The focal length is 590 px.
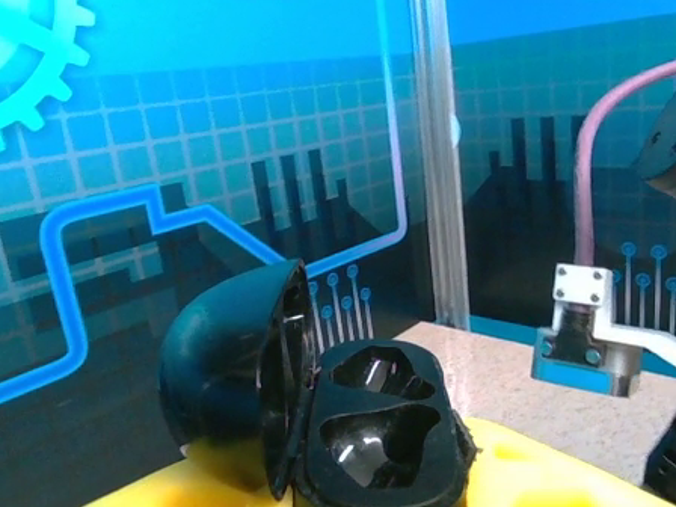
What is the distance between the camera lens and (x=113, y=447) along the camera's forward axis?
59.0cm

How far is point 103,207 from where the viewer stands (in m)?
0.562

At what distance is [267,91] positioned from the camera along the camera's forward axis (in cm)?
67.7

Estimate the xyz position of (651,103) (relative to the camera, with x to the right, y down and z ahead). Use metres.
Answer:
(0.365, -0.175, 0.657)

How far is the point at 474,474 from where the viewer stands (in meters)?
0.070

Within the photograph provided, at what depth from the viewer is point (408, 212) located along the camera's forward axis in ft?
2.853

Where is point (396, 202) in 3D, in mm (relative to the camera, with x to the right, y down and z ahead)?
(85, -73, 849)

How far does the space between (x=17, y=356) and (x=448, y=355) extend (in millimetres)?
507

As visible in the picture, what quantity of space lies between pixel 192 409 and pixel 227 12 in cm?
63.7

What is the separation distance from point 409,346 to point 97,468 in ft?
1.871

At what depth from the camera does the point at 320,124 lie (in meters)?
0.737

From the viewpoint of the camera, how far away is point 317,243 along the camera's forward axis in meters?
0.753

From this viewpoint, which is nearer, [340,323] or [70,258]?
[70,258]

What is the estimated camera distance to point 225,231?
2.154 feet

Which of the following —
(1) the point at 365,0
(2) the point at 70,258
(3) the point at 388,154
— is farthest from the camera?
(3) the point at 388,154

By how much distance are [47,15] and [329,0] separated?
1.113ft

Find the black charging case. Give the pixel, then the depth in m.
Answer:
[379, 463], 0.075 m

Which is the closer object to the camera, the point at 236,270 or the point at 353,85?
the point at 236,270
